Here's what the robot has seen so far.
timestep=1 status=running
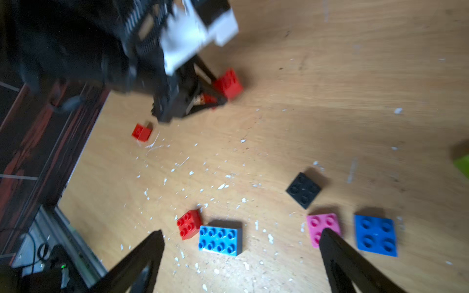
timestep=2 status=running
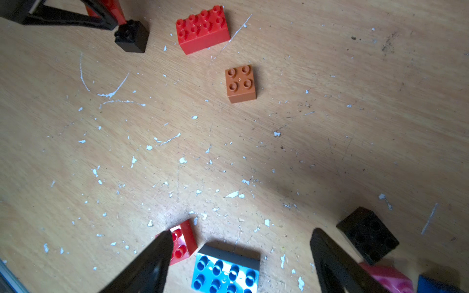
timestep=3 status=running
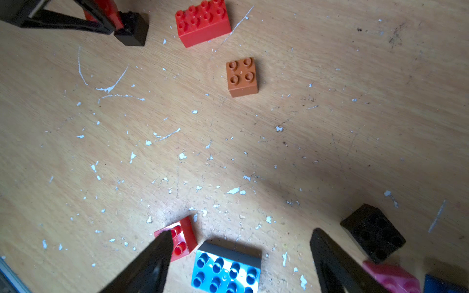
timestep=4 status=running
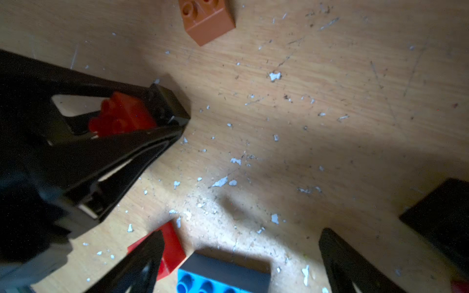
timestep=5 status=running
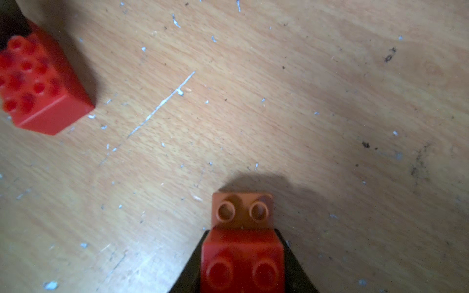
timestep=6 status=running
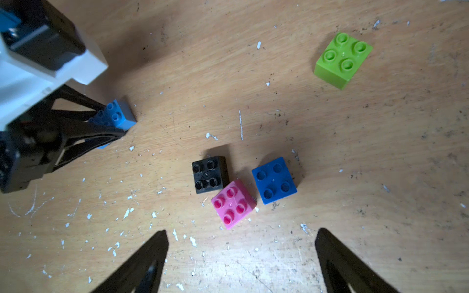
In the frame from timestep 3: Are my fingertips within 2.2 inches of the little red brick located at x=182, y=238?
no
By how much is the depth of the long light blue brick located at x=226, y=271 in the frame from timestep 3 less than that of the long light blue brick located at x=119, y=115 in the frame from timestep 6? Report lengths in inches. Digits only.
2.4
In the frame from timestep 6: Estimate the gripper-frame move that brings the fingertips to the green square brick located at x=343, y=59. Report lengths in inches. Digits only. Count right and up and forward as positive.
[+3.5, +3.4, +3.7]
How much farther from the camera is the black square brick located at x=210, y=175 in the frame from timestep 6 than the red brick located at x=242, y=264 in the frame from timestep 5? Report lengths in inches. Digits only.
4.0
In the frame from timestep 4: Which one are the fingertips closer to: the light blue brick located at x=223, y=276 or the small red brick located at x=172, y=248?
light blue brick
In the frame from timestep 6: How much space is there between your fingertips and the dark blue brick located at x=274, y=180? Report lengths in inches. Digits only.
2.5
